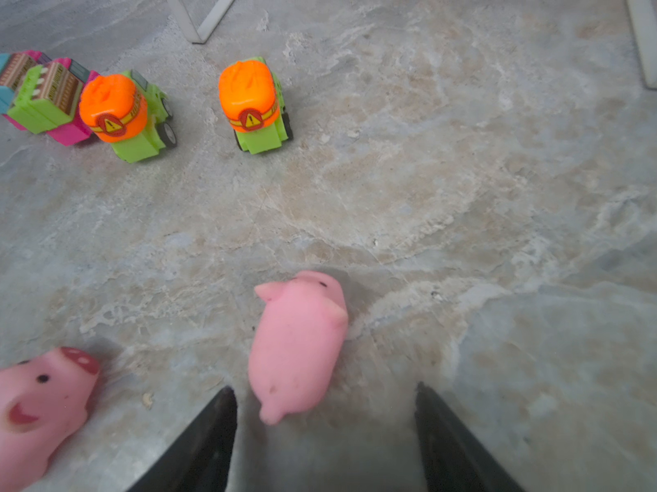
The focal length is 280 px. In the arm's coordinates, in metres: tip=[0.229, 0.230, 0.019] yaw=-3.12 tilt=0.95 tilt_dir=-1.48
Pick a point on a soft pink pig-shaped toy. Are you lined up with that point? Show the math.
Soft pink pig-shaped toy: pixel (25, 411)
Spot straight below the gripper: (322, 402)
Gap right in the picture ≈ -0.095 m
Gap up in the picture ≈ -0.001 m
Picture right, in the arm's axes = (cos(yaw), sin(yaw)) = (cos(-3.12), sin(-3.12)) = (-1.000, -0.022)
Picture up, in the arm's axes = (-sin(yaw), cos(yaw)) = (0.022, -1.000)
Move = gap right × picture right + gap up × picture up = -0.095 × (-1.000, -0.022) + (-0.001) × (0.022, -1.000) = (0.095, 0.003) m
Target = tip + move = (0.229, 0.230) + (0.095, 0.003) = (0.324, 0.233) m
Distance to move = √(0.095² + 0.003²) = 0.095 m
Lined up (within 0.02 m)? 0.095 ≥ 0.02, so no
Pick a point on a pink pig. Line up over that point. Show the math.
Pink pig: pixel (302, 330)
Spot straight below the gripper: (322, 402)
Gap right in the picture ≈ -0.006 m
Gap up in the picture ≈ 0.020 m
Picture right, in the arm's axes = (cos(yaw), sin(yaw)) = (cos(-3.12), sin(-3.12)) = (-1.000, -0.022)
Picture up, in the arm's axes = (-sin(yaw), cos(yaw)) = (0.022, -1.000)
Move = gap right × picture right + gap up × picture up = -0.006 × (-1.000, -0.022) + 0.020 × (0.022, -1.000) = (0.006, -0.020) m
Target = tip + move = (0.229, 0.230) + (0.006, -0.020) = (0.235, 0.210) m
Distance to move = √(0.006² + (-0.020)²) = 0.021 m
Lined up to begin with (within 0.02 m)? 0.021 ≥ 0.02, so no
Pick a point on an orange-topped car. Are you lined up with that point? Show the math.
Orange-topped car: pixel (249, 87)
Spot straight below the gripper: (322, 402)
Gap right in the picture ≈ -0.029 m
Gap up in the picture ≈ 0.118 m
Picture right, in the arm's axes = (cos(yaw), sin(yaw)) = (cos(-3.12), sin(-3.12)) = (-1.000, -0.022)
Picture up, in the arm's axes = (-sin(yaw), cos(yaw)) = (0.022, -1.000)
Move = gap right × picture right + gap up × picture up = -0.029 × (-1.000, -0.022) + 0.118 × (0.022, -1.000) = (0.032, -0.117) m
Target = tip + move = (0.229, 0.230) + (0.032, -0.117) = (0.261, 0.113) m
Distance to move = √(0.032² + (-0.117)²) = 0.121 m
Lined up (within 0.02 m)? 0.121 ≥ 0.02, so no
